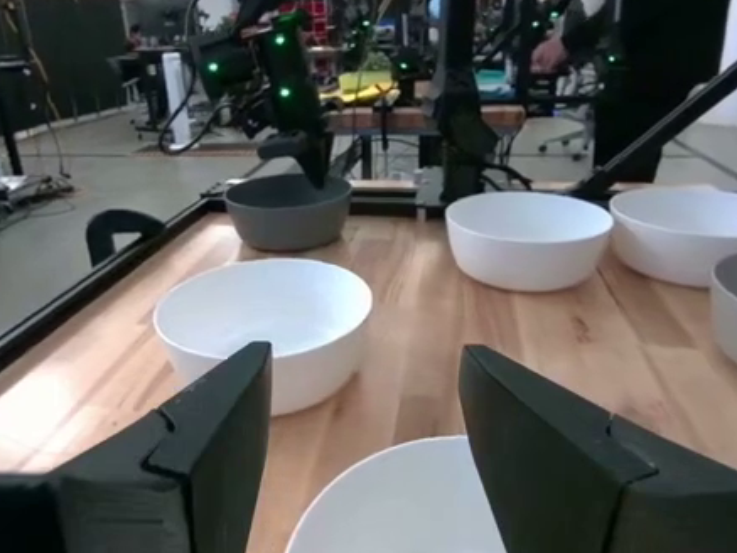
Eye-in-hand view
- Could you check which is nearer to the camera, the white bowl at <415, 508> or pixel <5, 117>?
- Between the white bowl at <415, 508> and pixel <5, 117>, the one closer to the camera is the white bowl at <415, 508>.
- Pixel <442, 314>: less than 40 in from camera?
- Yes
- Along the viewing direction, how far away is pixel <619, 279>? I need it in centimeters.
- Seen from the camera, pixel <619, 279> lies at a depth of 56.9 cm.
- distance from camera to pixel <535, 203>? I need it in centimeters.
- From where the picture was taken, pixel <535, 203> is about 64.1 cm away.
